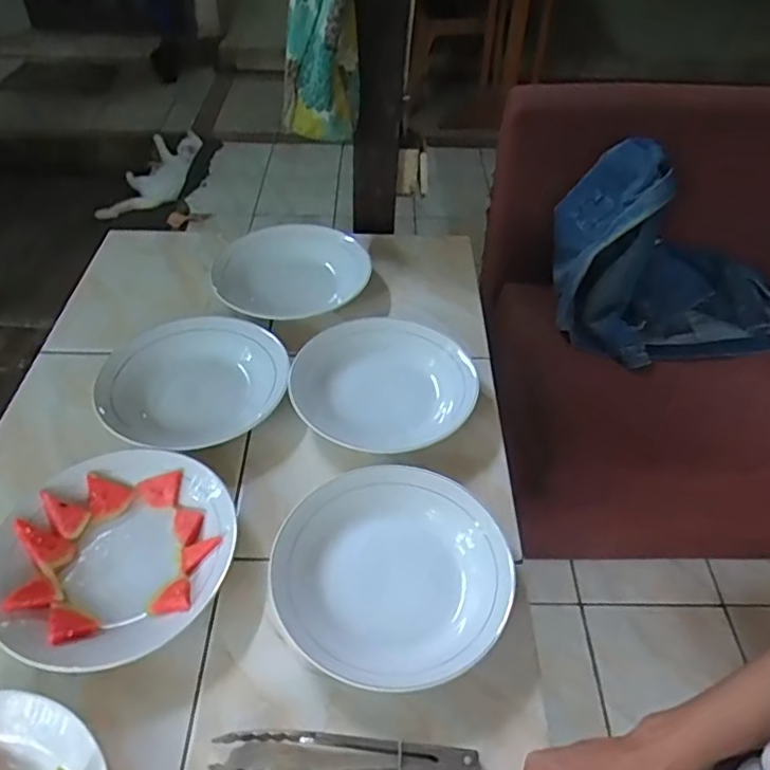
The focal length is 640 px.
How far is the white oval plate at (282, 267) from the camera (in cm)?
92.0
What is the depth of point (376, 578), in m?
0.587
